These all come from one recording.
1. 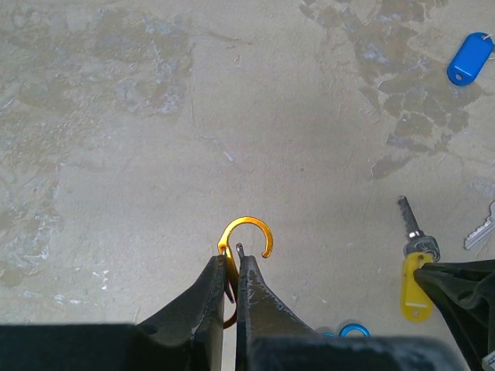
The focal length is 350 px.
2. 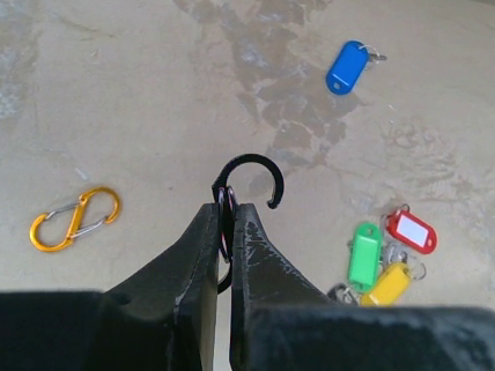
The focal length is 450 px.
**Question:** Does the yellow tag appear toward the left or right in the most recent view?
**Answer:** right

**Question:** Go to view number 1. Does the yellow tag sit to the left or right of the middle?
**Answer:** right

